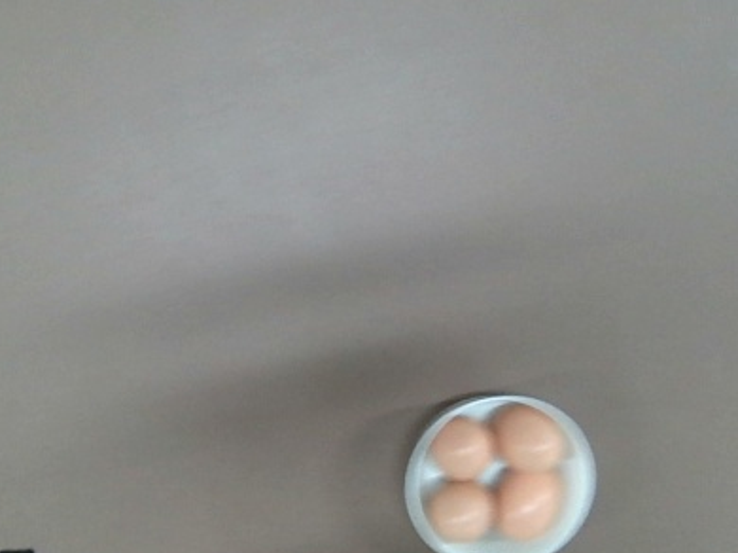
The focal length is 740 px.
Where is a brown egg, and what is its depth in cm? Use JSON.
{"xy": [532, 442], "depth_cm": 47.0}
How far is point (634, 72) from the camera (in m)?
0.491
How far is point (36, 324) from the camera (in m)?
0.508
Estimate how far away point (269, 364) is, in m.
0.513
